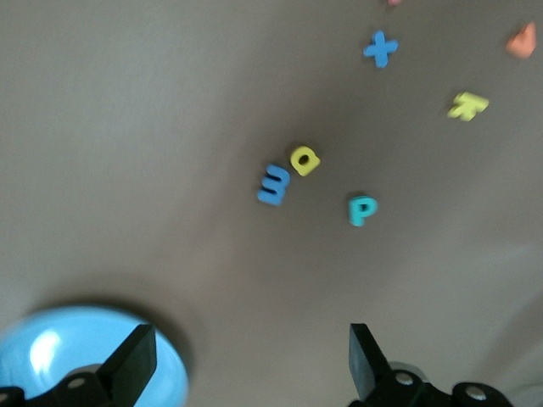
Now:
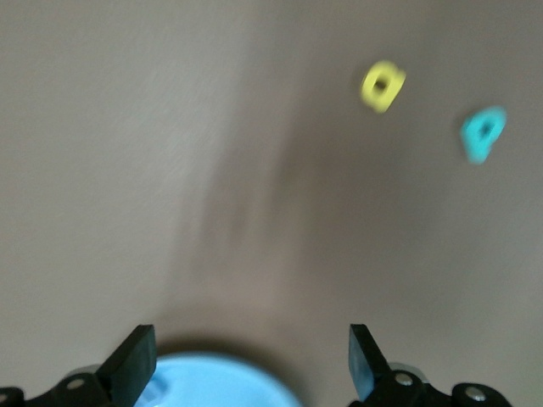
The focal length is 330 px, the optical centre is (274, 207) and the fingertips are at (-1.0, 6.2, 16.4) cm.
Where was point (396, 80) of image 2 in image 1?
[314, 161]
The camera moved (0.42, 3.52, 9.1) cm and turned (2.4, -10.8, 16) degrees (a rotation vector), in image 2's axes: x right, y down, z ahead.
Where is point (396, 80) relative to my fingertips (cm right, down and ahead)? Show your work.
Same point in image 1: (314, 161)
Lens distortion: small
Without the rotation = (314, 161) rotated by (-2.4, 10.8, -16) degrees = (365, 155)
Parallax in y = 155 − 80 = 75 px
Pixels from centre = 155 − 207 = -52 px
Depth = (focal length × move down − pixels from centre × move ahead) ÷ parallax = (330 × 3.52 − (-52) × 9.1) ÷ 75 = (1161.6 − (-473.2)) ÷ 75 = 1634.8 ÷ 75 = 21.8 cm
Right of the camera = (x − centre x) × depth ÷ focal length = (396 − 274) × 21.8 ÷ 330 = 8.1 cm
Down from the camera = (y − centre y) × depth ÷ focal length = (80 − 207) × 21.8 ÷ 330 = -8.4 cm
Offset = (right, down, depth) − fingertips = (8.1, -8.4, 21.8) − (-1.0, 6.2, 16.4) = (9.1, -14.6, 5.4) cm
If I closed now, would that point be between the fingertips? no
